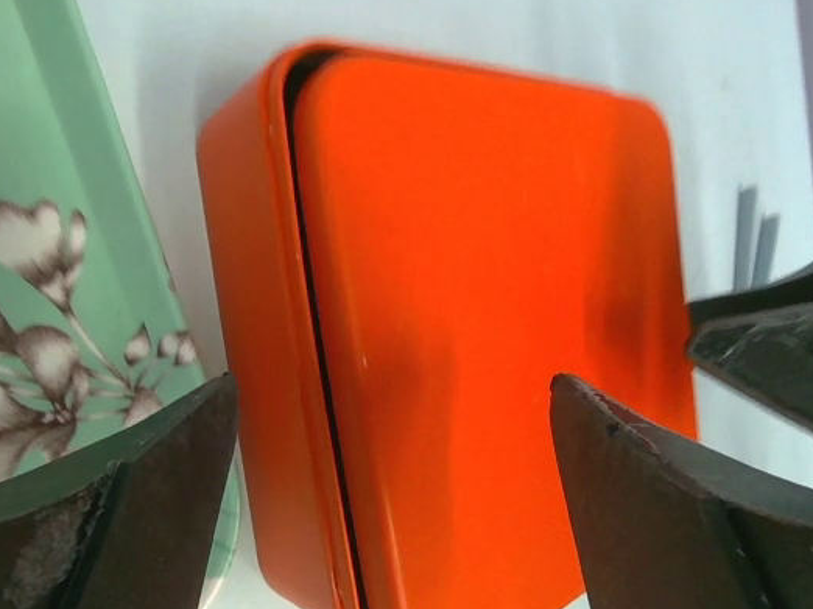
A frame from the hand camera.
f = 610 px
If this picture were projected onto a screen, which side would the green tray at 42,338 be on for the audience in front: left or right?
left
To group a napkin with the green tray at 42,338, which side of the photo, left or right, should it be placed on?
left
